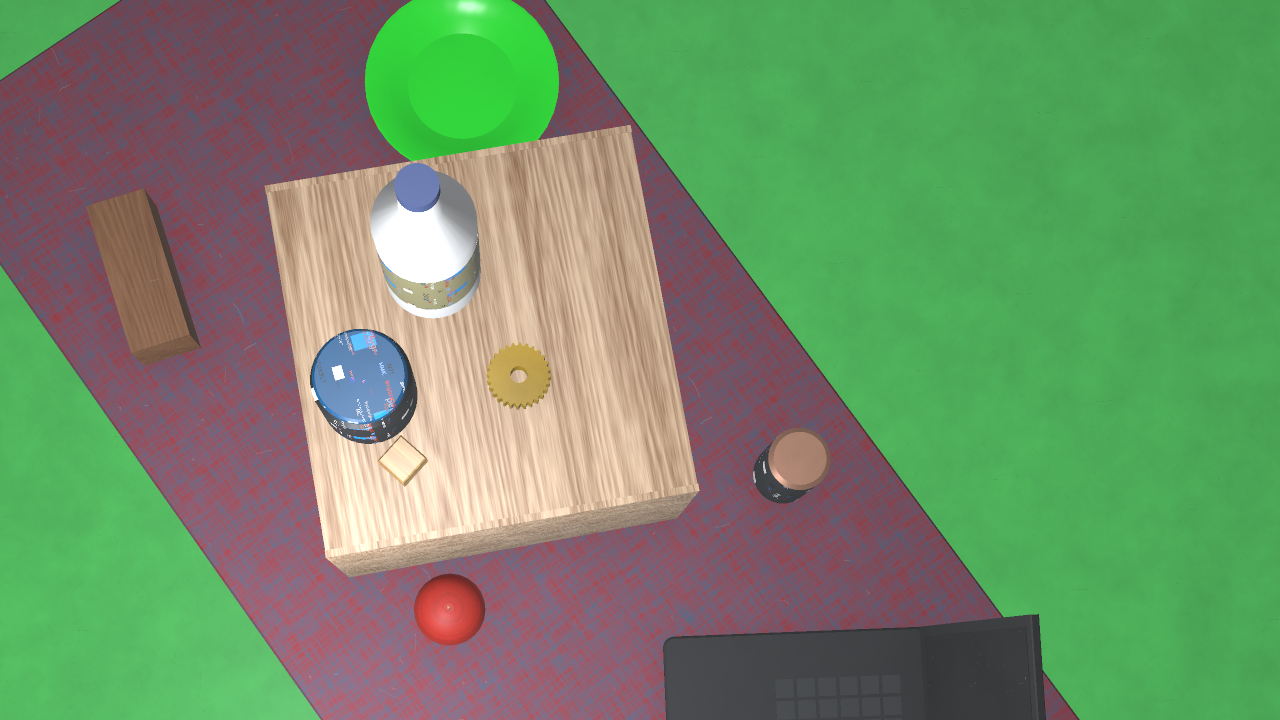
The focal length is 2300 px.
Q: distance from camera to pixel column 266, row 152 in feet? No need to be exact.
A: 7
Q: What's the distance from my viewpoint to the block at column 402, row 460 in feet? No need to be exact.
A: 6
Q: Need to know the nearer one: the plate at column 460, row 77 or the bottle at column 427, row 241.
A: bottle
Q: Length of the straight line joining the bottle at column 427, row 241 and the plate at column 460, row 77 in feet? No need to be exact.
A: 2
Q: Is pixel column 909, row 267 out past 6.7 feet from the camera?
A: Yep
Q: Of pixel column 1104, row 242 and pixel column 702, row 711, is the latter farther from the camera?
A: Nope
Q: If I'm looking through this camera, how far away is the can at column 791, row 465 in feet? No need to be exact.
A: 6
